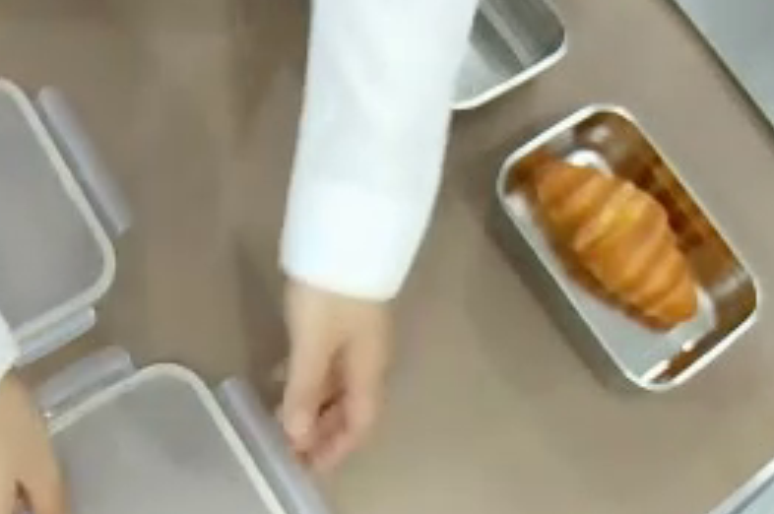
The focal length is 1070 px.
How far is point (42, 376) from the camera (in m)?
0.68
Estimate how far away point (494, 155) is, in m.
0.76
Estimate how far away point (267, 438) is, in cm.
67.5
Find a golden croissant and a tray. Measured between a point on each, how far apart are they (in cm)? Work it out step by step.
Golden croissant: pixel (610, 228), depth ≈ 69.7 cm
Tray: pixel (601, 140), depth ≈ 73.1 cm
Difference across the image ≈ 6.5 cm
Depth difference = 73.1 - 69.7 = 3.4 cm
Straight-line distance = √(difference across the image² + depth difference²) = √(6.5² + 3.4²) = 7.3 cm
